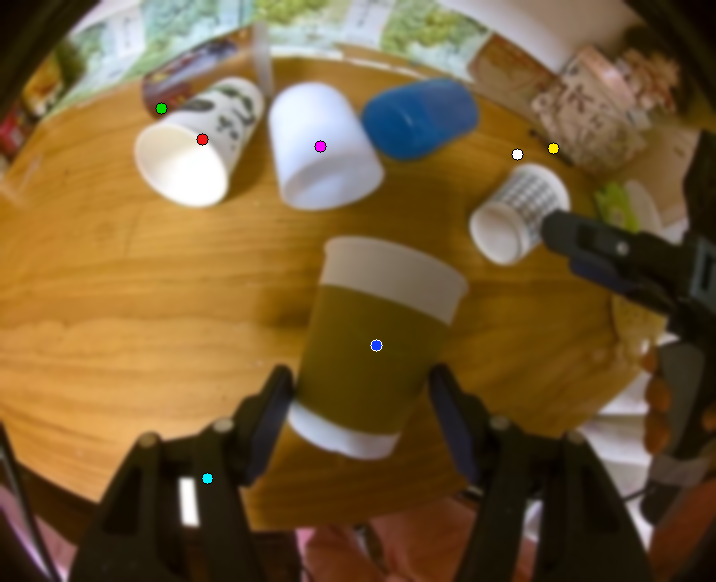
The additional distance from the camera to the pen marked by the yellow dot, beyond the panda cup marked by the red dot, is 212 millimeters.
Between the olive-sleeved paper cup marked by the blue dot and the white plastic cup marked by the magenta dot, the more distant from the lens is the white plastic cup.
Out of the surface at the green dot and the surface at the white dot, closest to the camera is the surface at the green dot.
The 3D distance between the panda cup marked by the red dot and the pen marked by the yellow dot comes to 490 millimeters.
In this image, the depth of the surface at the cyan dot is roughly 52 millimeters.
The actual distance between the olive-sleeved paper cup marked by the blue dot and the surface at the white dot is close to 353 millimeters.
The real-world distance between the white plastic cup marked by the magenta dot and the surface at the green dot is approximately 164 millimeters.
